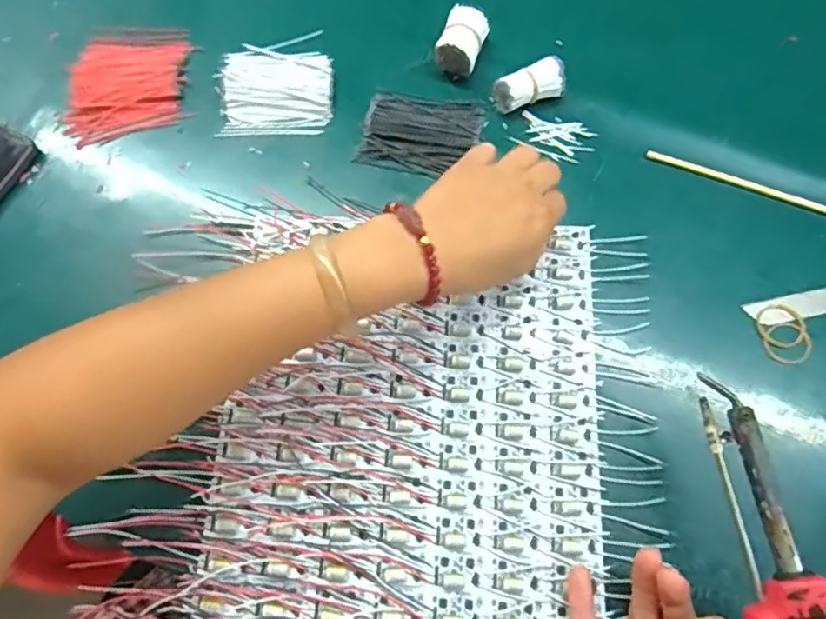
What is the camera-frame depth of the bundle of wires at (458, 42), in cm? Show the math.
Opposite edges: (474, 7), (446, 76)
True span across the line of sight: about 5.9 cm
Span in the image = sqrt((474 - 446)^2 + (76 - 7)^2) = 74 px
Focal length: about 620 px
Distance from the camera = focal length * true span / span in the image = 620 * 5.9 / 74 = 49.4 cm
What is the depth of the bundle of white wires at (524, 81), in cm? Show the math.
Opposite edges: (490, 97), (564, 73)
True span across the line of sight: about 6.0 cm
Span in the image = sqrt((564 - 490)^2 + (97 - 73)^2) = 78 px
Distance from the camera = focal length * true span / span in the image = 620 * 6.0 / 78 = 47.7 cm
